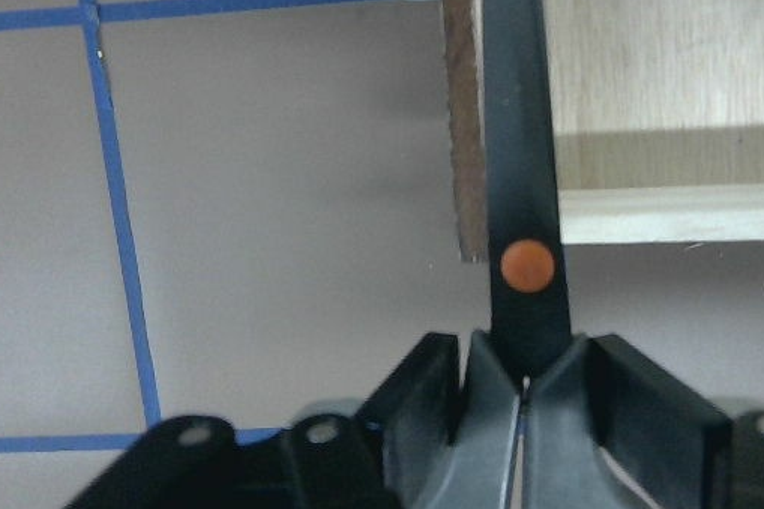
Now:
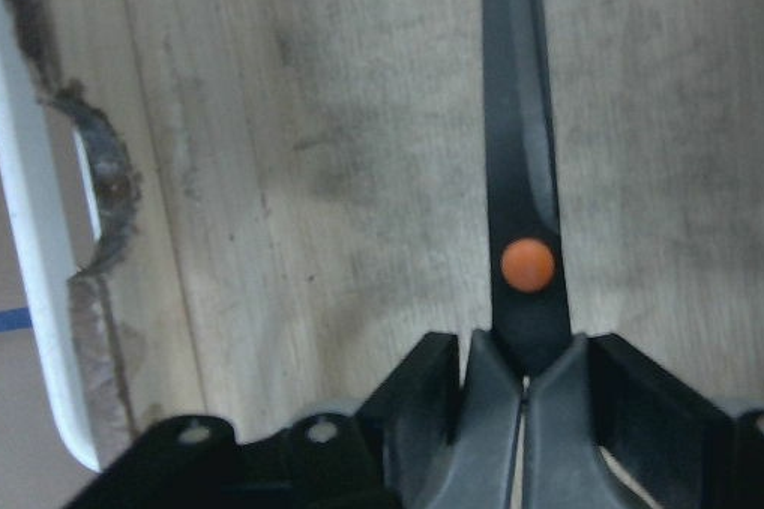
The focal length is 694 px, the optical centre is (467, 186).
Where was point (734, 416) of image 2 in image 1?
on the gripper
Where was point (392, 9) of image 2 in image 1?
out of view
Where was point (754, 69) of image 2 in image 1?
out of view
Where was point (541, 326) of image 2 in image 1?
moved
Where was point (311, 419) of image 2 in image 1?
on the gripper
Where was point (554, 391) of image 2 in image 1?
moved
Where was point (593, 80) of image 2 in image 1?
out of view
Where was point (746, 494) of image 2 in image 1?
on the gripper
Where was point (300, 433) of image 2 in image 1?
on the gripper
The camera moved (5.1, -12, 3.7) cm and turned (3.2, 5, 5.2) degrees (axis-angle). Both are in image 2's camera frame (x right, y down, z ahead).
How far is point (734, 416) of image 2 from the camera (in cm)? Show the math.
Same point in image 1: it moves with the camera, so can't triangulate
Depth by eye ≈ 10.6 cm
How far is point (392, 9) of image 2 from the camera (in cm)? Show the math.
Same point in image 1: out of view, so can't triangulate
Depth by eye ≈ 21.2 cm
